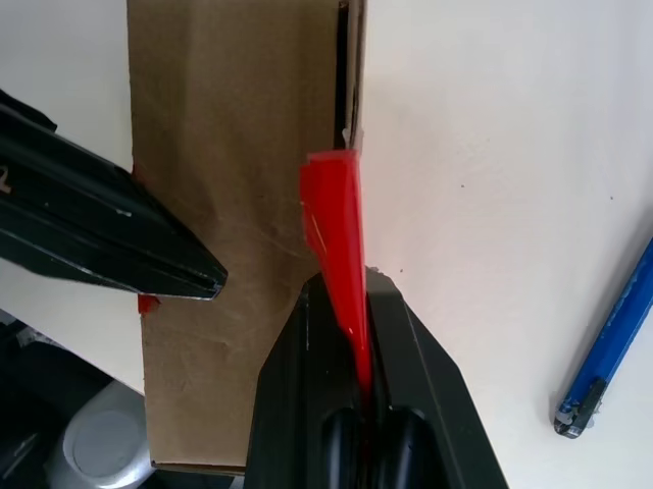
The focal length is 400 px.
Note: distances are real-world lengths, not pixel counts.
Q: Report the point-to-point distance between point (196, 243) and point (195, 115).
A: 0.032 meters
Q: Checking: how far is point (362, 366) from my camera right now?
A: 0.062 meters
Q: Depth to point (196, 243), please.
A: 0.104 meters
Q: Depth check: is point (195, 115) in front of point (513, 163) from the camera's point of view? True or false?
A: true
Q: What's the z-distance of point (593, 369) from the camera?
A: 0.181 meters
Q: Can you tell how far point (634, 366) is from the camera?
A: 0.191 meters
